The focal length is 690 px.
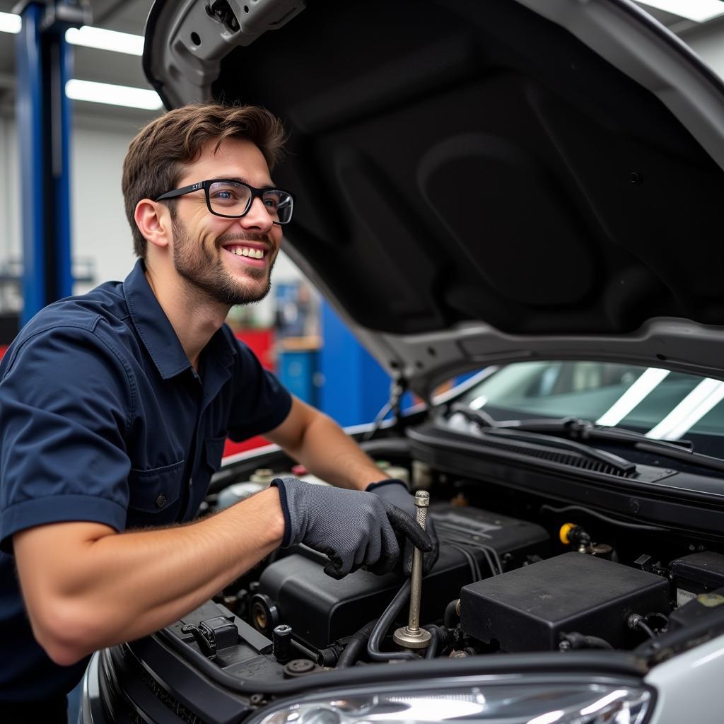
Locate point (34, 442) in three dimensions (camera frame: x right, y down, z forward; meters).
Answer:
(-0.50, 0.12, 1.06)

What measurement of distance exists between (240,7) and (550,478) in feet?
3.93

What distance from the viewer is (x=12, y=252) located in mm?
10078

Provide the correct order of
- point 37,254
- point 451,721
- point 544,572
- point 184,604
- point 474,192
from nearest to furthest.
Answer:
point 451,721
point 184,604
point 544,572
point 474,192
point 37,254

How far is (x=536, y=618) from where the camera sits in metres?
1.07

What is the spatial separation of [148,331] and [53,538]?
0.54 meters

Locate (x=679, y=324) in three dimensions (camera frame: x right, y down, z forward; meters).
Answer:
(0.71, -0.08, 1.56)

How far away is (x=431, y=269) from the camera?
6.35ft

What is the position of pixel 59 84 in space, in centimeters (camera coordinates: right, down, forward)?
(-151, -139, 346)

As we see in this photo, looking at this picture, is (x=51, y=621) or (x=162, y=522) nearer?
(x=51, y=621)

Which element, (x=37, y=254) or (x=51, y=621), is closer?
(x=51, y=621)

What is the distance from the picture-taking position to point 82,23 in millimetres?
3311

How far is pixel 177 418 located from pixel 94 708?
0.56 meters

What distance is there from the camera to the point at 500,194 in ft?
5.10

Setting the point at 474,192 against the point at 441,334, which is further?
the point at 441,334

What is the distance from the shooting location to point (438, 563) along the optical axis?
143 cm

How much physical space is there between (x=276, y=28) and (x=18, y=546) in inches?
40.6

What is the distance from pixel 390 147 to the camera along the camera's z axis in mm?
1620

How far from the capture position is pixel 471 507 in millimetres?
1878

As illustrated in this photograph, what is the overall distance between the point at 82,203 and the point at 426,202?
9.88m

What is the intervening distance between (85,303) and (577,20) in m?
1.02

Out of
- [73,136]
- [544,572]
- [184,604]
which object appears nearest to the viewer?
[184,604]

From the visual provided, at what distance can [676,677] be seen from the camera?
90 cm
